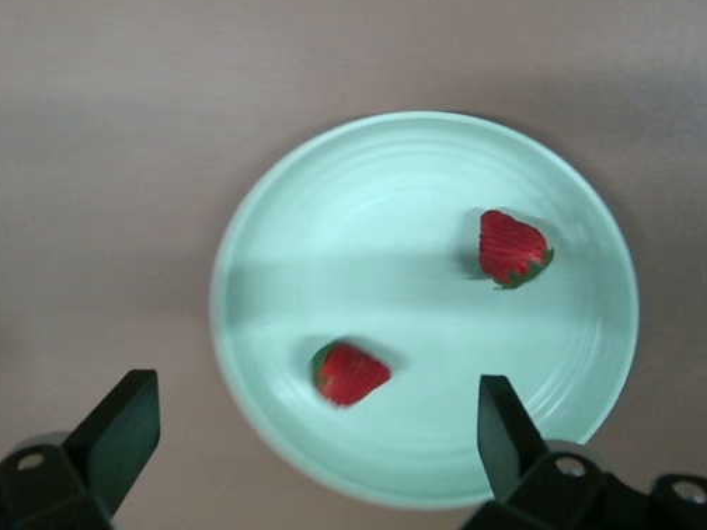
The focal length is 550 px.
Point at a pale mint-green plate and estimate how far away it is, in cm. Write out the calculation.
Position in the image: (351, 243)
Edge pixels: (243, 410), (601, 200)
Span in the image = sqrt((601 - 243)^2 + (410 - 200)^2) = 415 px
Actual span: about 20.2 cm
Distance = focal length * actual span / span in the image = 550 * 20.2 / 415 = 26.8 cm
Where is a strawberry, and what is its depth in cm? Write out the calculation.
Position in the image: (515, 253)
Edge pixels: (482, 222), (535, 275)
Span in the image = sqrt((535 - 482)^2 + (275 - 222)^2) = 75 px
Actual span: about 3.4 cm
Distance = focal length * actual span / span in the image = 550 * 3.4 / 75 = 24.9 cm
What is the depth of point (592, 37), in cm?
25.1
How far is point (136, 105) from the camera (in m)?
0.28
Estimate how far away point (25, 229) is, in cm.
30.3
